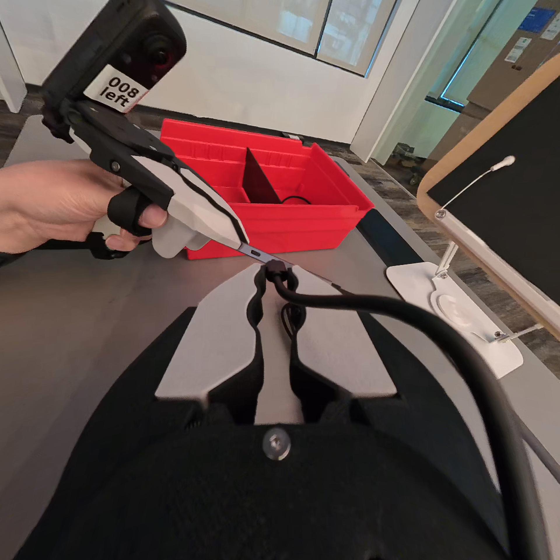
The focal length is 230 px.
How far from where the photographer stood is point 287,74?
2.404m

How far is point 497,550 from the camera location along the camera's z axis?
0.125 feet

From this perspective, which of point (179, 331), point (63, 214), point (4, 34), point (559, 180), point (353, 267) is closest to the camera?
point (179, 331)

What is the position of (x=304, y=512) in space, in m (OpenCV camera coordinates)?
(0.004, 0.041, 0.041)

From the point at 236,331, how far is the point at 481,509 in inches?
2.80

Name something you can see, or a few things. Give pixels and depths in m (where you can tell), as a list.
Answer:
- rubbery cable (394,306)
- ribbed red bin (288,224): 0.332 m
- open oval port (255,253): 0.189 m

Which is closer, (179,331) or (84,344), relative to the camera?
(179,331)

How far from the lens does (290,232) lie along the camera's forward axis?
35.1cm

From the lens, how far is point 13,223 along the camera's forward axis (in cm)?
17.4

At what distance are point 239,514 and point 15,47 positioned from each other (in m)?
2.989

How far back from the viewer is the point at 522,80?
2.049 meters

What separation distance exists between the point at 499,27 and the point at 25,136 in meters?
4.943

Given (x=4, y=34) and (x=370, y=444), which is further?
(x=4, y=34)

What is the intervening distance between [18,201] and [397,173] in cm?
384.2

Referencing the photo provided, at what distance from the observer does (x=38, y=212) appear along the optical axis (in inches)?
6.66

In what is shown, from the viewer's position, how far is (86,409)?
0.199m

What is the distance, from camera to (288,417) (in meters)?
0.239

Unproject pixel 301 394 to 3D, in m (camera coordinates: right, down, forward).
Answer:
(0.007, 0.037, 0.076)
